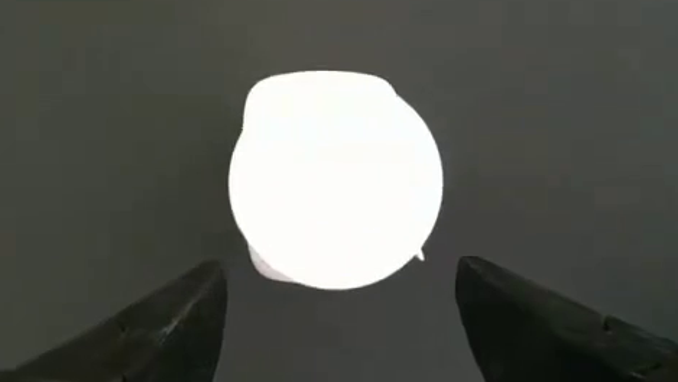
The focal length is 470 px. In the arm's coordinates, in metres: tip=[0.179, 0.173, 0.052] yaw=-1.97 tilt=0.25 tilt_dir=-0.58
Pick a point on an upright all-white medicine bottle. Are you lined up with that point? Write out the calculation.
Upright all-white medicine bottle: pixel (336, 180)
Going straight down, the gripper lands at: (341, 274)
Error right in the picture ≈ -0.003 m
Error up in the picture ≈ 0.024 m
Picture right, in the arm's axes = (cos(yaw), sin(yaw)) = (cos(-1.97), sin(-1.97)) = (-0.389, -0.921)
Picture up, in the arm's axes = (-sin(yaw), cos(yaw)) = (0.921, -0.389)
Move = error right × picture right + error up × picture up = -0.003 × (-0.389, -0.921) + 0.024 × (0.921, -0.389) = (0.023, -0.007) m
Goal = tip + move = (0.179, 0.173) + (0.023, -0.007) = (0.202, 0.166) m
Length of the move = √(0.023² + (-0.007)²) = 0.024 m
Lined up (within 0.02 m)? 0.024 ≥ 0.02, so no
